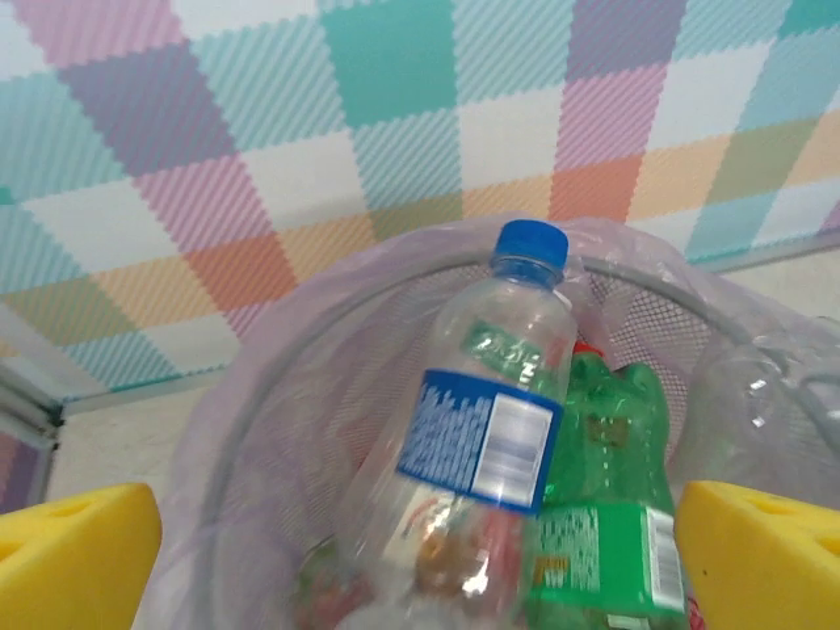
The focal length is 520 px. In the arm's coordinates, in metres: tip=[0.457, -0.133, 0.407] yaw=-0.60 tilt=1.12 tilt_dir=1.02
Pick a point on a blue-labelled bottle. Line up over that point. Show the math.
Blue-labelled bottle: at (479, 433)
Going straight down, the gripper lands at: (444, 606)
Offset right in the picture ≈ 0.016 m
Offset up in the picture ≈ 0.047 m
Picture right, in the arm's axes = (cos(yaw), sin(yaw)) = (cos(-0.60), sin(-0.60)) = (0.825, -0.565)
Picture up, in the arm's axes = (-sin(yaw), cos(yaw)) = (0.565, 0.825)
Move = offset right × picture right + offset up × picture up = 0.016 × (0.825, -0.565) + 0.047 × (0.565, 0.825) = (0.040, 0.030) m
Goal = tip + move = (0.457, -0.133) + (0.040, 0.030) = (0.497, -0.103) m
Length of the move = √(0.040² + 0.030²) = 0.050 m
Lined up before moving (within 0.02 m)? 0.050 ≥ 0.02, so no
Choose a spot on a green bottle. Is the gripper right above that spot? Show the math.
Green bottle: at (610, 525)
Going straight down, the gripper lands at: (444, 606)
Offset right in the picture ≈ 0.063 m
Offset up in the picture ≈ 0.025 m
Picture right, in the arm's axes = (cos(yaw), sin(yaw)) = (cos(-0.60), sin(-0.60)) = (0.825, -0.565)
Picture up, in the arm's axes = (-sin(yaw), cos(yaw)) = (0.565, 0.825)
Move = offset right × picture right + offset up × picture up = 0.063 × (0.825, -0.565) + 0.025 × (0.565, 0.825) = (0.066, -0.015) m
Goal = tip + move = (0.457, -0.133) + (0.066, -0.015) = (0.523, -0.148) m
Length of the move = √(0.066² + (-0.015)²) = 0.068 m
Lined up (within 0.02 m)? 0.068 ≥ 0.02, so no
